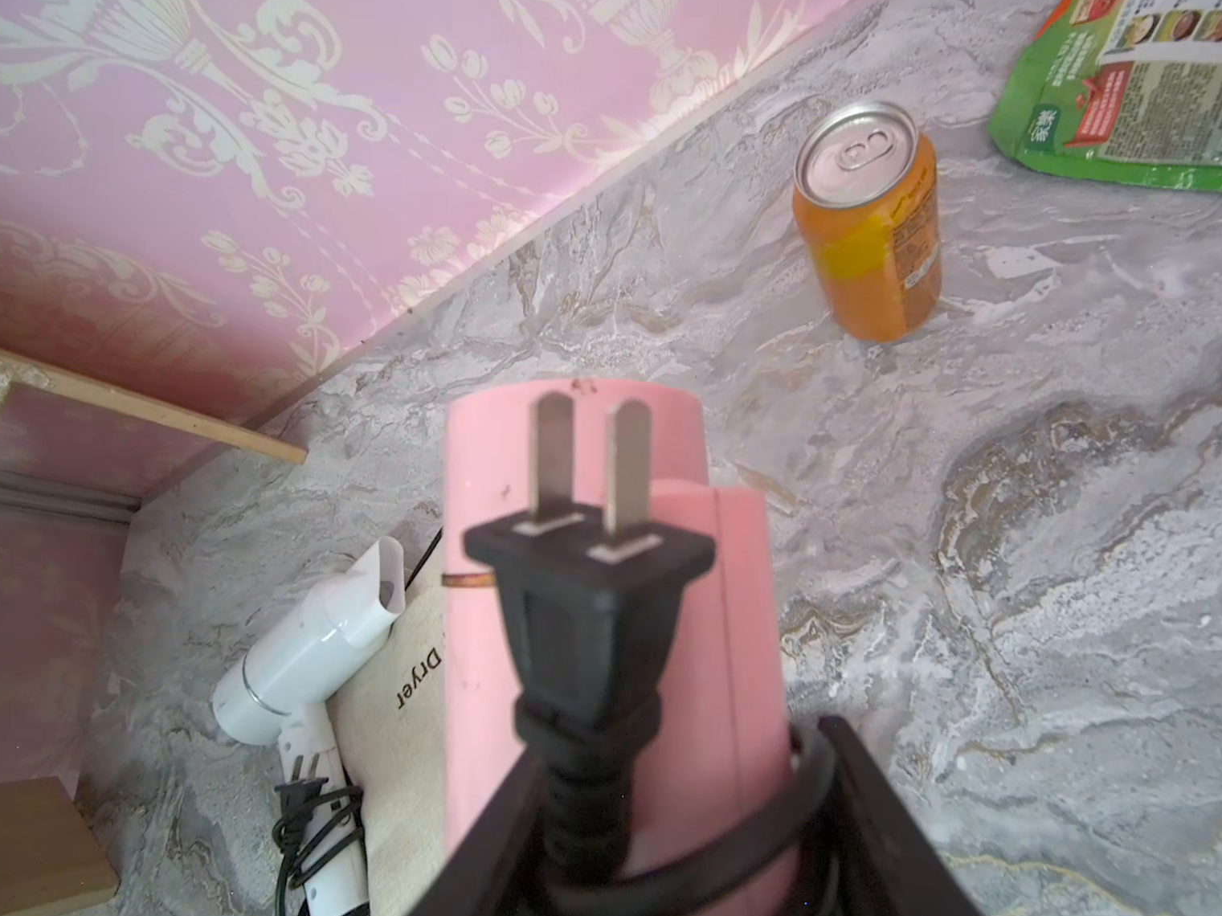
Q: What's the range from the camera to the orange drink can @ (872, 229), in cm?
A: Around 24.0 centimeters.
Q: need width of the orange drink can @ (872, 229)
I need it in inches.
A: About 2.6 inches, judging by the image.
